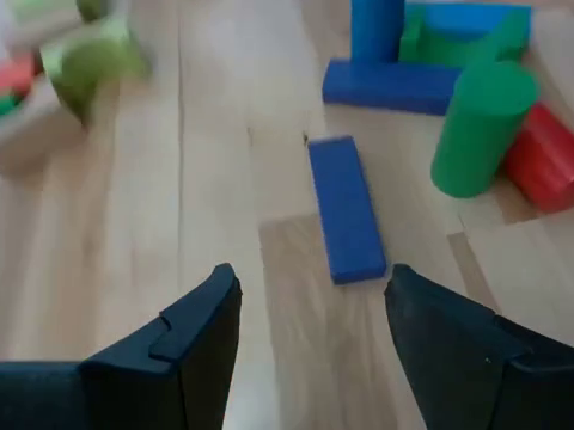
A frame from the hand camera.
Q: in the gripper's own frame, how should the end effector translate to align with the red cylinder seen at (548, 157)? Right 10.8 cm, up 2.4 cm
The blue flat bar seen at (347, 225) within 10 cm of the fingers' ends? Yes
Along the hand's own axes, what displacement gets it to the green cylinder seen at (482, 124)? Right 6.8 cm, up 3.9 cm, forward 5.4 cm
